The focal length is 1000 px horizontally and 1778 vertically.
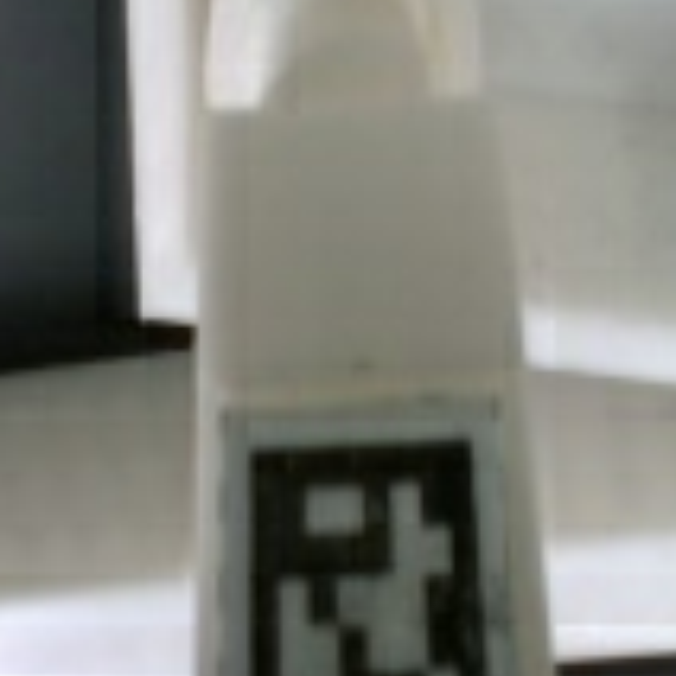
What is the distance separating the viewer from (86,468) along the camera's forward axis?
0.180 m

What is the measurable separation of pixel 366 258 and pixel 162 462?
0.335 ft

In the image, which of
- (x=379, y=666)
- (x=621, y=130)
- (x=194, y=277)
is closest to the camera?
(x=379, y=666)

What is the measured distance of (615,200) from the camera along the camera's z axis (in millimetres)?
148

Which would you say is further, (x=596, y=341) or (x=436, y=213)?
(x=596, y=341)

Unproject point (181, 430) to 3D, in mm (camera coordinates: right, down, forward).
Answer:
(-28, 9, 181)

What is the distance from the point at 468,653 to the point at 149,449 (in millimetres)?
115

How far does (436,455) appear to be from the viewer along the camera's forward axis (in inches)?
3.10

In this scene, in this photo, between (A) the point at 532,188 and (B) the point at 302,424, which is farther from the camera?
(A) the point at 532,188

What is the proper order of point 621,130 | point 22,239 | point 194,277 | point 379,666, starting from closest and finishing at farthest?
point 379,666 < point 194,277 < point 621,130 < point 22,239

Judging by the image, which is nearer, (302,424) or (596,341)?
(302,424)

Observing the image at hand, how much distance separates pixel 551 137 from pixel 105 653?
0.091m

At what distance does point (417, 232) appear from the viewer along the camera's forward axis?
0.278 feet

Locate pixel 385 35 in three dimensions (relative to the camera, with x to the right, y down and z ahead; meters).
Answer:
(0.005, -0.019, 0.112)

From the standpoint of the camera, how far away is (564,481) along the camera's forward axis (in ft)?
0.551

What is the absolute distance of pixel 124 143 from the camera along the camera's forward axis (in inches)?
6.57

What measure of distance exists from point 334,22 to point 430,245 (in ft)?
0.104

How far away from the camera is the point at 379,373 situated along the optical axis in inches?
3.18

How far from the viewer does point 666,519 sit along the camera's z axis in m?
0.164

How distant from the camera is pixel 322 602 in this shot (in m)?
0.075

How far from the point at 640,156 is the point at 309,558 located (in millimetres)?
94

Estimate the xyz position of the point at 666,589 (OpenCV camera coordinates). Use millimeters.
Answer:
(55, 24, 169)
